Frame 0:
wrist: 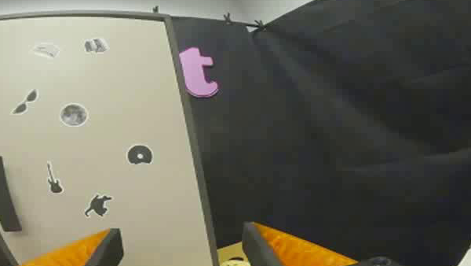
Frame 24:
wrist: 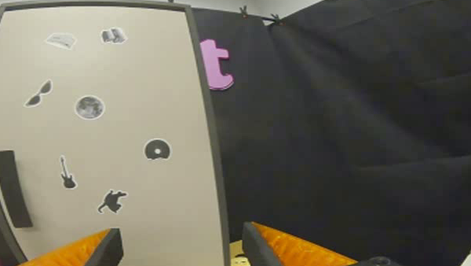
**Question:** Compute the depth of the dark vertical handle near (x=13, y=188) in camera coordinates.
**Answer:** around 22.8 centimeters

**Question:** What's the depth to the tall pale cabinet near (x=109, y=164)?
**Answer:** around 33.7 centimeters

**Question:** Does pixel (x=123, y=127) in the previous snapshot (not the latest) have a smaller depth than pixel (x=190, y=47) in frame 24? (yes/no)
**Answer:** yes

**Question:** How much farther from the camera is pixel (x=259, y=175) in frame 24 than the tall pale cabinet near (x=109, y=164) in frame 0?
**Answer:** 82.0 centimeters

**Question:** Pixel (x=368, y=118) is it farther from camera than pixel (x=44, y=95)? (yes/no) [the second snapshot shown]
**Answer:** yes

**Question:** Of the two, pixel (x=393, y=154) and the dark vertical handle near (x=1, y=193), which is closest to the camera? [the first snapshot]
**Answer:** the dark vertical handle near (x=1, y=193)

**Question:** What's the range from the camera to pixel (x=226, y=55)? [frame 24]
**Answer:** around 113.7 centimeters

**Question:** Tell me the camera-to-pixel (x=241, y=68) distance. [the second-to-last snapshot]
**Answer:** around 126.6 centimeters

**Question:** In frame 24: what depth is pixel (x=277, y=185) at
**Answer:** around 120.9 centimeters

